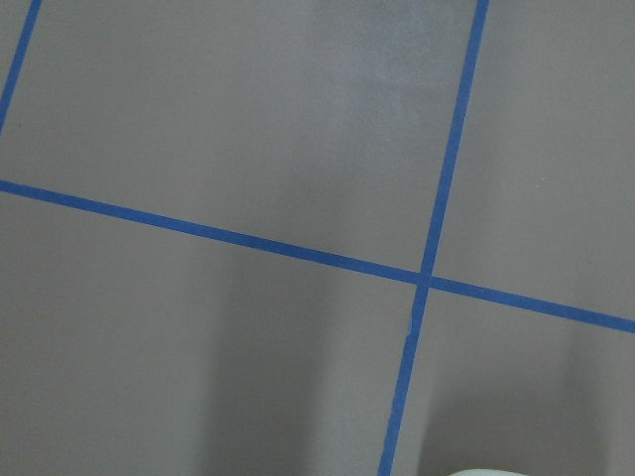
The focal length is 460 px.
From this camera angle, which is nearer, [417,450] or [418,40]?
[417,450]

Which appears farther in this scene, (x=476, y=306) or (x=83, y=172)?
(x=83, y=172)

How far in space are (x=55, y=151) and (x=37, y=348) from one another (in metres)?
0.173

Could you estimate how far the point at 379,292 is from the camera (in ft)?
1.248

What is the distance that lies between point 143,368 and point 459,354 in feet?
0.860

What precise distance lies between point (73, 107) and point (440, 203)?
336 millimetres

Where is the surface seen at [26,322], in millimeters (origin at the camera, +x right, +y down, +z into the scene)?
(-252, 75, 395)

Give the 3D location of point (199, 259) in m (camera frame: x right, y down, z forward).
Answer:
(-0.101, 0.020, 0.392)

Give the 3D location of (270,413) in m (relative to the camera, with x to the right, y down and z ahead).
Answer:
(-0.040, 0.145, 0.375)

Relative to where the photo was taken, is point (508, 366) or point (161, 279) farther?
point (161, 279)

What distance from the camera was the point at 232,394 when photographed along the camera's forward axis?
37.9cm

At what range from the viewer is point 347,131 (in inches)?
15.58

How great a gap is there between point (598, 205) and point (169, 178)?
14.28 inches

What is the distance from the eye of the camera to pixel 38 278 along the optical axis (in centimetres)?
39.8

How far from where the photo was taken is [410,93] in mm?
396

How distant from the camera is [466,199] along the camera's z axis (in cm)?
38.4

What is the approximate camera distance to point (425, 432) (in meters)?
0.367

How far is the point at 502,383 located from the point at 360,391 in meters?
0.114

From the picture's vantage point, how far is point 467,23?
1.307 ft

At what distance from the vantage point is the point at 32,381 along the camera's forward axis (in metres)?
0.389

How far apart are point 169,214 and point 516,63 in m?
0.326
